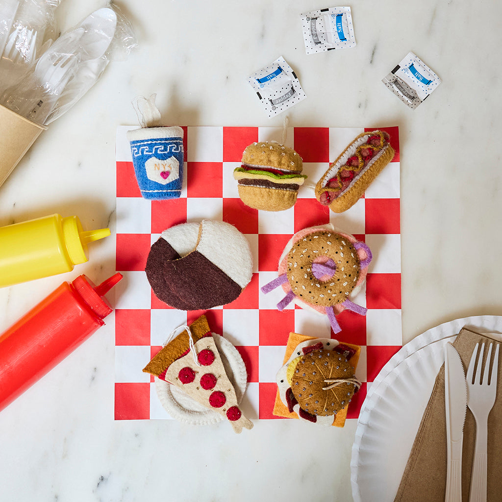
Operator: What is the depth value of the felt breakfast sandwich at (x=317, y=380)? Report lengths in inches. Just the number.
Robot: 16.2
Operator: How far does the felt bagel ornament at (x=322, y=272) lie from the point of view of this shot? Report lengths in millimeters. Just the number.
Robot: 415
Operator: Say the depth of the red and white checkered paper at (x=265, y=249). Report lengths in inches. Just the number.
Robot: 17.7
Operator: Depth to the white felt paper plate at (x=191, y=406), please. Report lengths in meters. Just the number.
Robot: 0.443
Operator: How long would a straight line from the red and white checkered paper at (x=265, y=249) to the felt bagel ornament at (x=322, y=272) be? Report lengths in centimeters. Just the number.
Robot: 6.0
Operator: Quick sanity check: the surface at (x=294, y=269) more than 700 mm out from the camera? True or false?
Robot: False.
